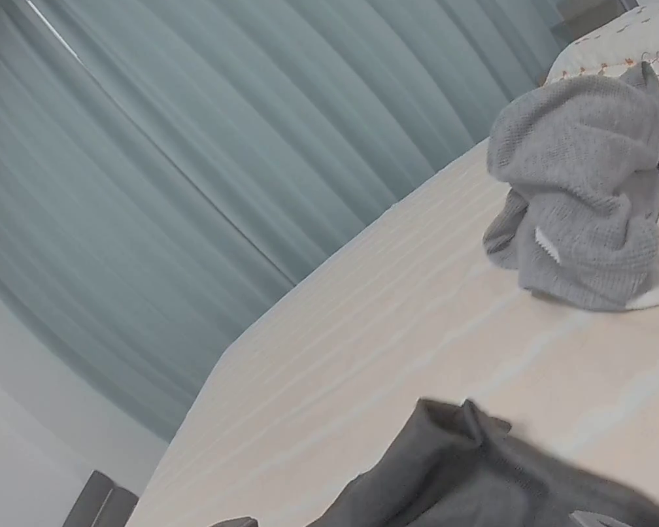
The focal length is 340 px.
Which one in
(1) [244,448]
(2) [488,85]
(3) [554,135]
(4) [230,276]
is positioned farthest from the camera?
(4) [230,276]

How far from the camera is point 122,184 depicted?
1582 millimetres

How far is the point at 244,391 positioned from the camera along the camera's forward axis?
67.3cm

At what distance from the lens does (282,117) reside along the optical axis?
1394mm

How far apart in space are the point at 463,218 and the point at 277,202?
3.640ft

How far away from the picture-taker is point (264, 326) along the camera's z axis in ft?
3.610

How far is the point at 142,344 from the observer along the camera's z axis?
1.919m

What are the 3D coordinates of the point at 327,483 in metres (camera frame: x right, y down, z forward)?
(-0.008, 0.181, 0.246)

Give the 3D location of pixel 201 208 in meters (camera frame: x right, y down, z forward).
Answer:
(-0.581, -0.262, 1.575)

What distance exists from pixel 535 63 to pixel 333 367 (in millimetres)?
1460

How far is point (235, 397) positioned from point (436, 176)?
0.808 metres

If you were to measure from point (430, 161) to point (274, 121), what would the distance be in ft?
2.115

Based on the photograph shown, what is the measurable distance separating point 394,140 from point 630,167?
1.225 metres

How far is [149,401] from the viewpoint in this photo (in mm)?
2085

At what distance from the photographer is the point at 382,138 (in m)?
1.362

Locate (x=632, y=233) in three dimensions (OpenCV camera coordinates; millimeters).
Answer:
(170, -29, 150)

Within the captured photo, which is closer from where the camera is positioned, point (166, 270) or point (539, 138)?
point (539, 138)

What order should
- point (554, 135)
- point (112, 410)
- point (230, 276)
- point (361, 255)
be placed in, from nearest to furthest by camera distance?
point (554, 135) → point (361, 255) → point (230, 276) → point (112, 410)

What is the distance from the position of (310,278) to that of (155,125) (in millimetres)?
1027

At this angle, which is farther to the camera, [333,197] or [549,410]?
[333,197]

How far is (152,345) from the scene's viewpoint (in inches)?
75.09

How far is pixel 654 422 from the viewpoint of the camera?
0.099 meters
